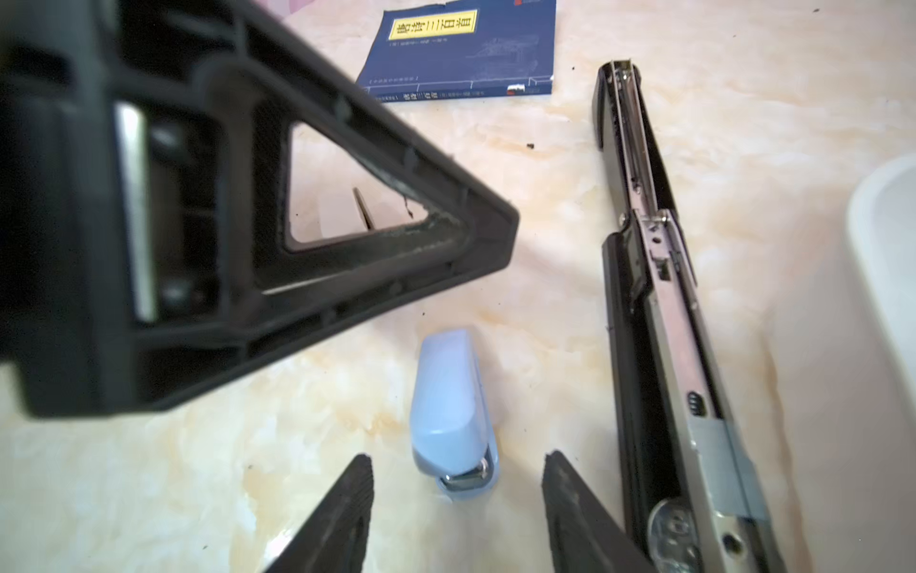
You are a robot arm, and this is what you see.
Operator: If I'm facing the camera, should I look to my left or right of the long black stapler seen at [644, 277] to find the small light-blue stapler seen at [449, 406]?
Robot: Right.
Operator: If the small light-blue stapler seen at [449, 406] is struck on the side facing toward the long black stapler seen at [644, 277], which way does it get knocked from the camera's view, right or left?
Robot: Left.
